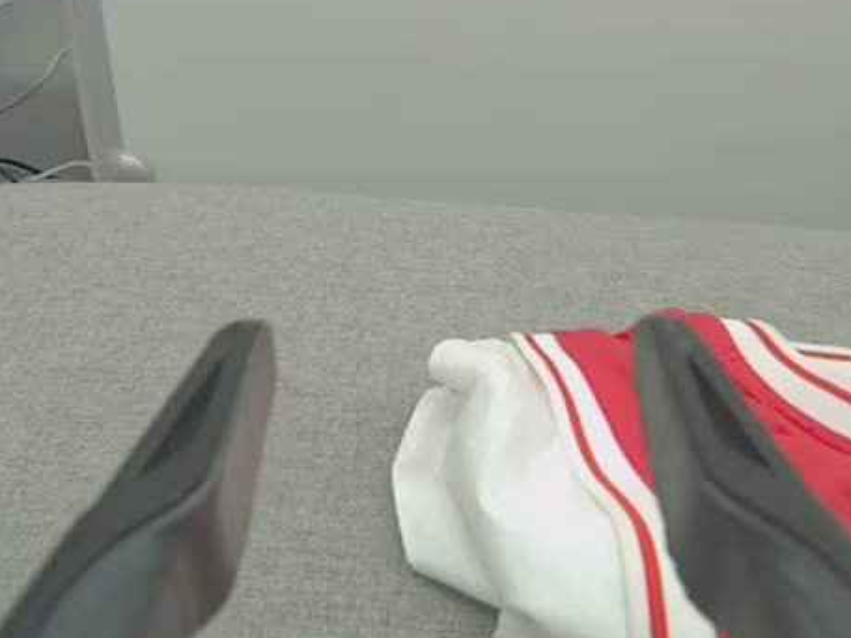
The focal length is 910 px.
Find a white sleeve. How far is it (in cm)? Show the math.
Location: (502, 519)
Edges: (435, 580), (595, 503)
Apparent size = √((595 - 435)² + (580 - 503)²) = 178 px
Real size ≈ 4.5 cm
Distance from the camera = focal length · real size / apparent size = 910 · 4.5 / 178 = 23.0 cm
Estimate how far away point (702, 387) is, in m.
0.092
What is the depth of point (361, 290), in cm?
34.7
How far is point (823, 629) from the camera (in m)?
0.066
